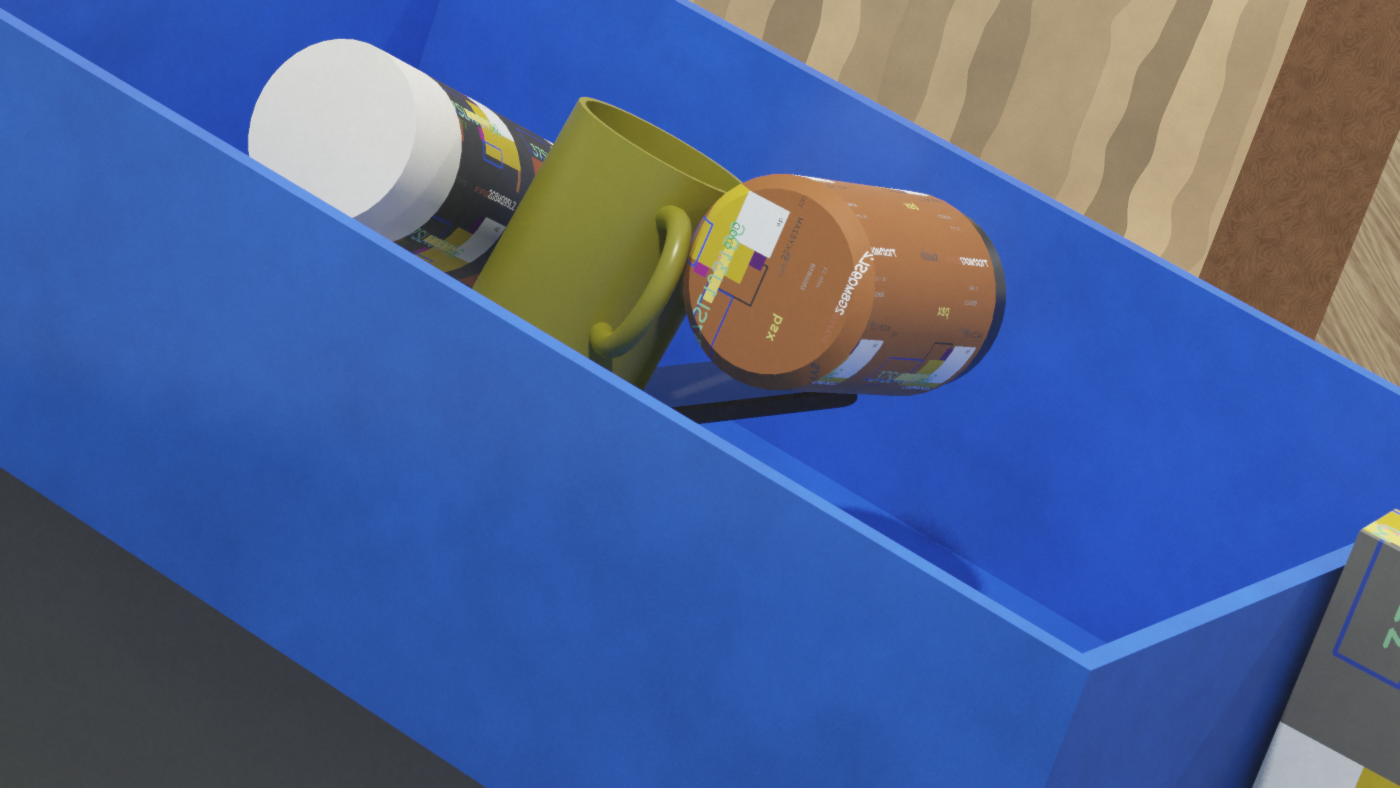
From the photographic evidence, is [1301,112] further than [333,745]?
Yes

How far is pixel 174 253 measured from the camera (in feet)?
5.751

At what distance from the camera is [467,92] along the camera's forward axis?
2152 millimetres

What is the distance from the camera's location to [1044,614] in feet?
6.592

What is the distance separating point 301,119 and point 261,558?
18.8cm

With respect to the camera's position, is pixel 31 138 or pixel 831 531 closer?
pixel 831 531

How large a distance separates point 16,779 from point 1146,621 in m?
0.584

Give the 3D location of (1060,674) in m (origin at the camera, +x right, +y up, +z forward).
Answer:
(0.124, -0.096, 1.559)

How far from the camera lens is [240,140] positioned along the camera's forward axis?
2075 millimetres

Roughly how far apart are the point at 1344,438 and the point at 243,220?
493 millimetres

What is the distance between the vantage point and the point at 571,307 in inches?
71.54

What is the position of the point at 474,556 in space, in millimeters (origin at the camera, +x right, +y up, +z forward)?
(-84, -60, 1693)

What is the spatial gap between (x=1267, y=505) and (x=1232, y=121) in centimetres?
57.1

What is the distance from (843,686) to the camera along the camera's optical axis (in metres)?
1.610

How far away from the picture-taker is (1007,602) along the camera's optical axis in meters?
2.008

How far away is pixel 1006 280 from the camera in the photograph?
78.86 inches

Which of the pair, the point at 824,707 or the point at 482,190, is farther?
the point at 482,190

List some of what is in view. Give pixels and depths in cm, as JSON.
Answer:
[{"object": "mug", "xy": [606, 239], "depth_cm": 181.2}]
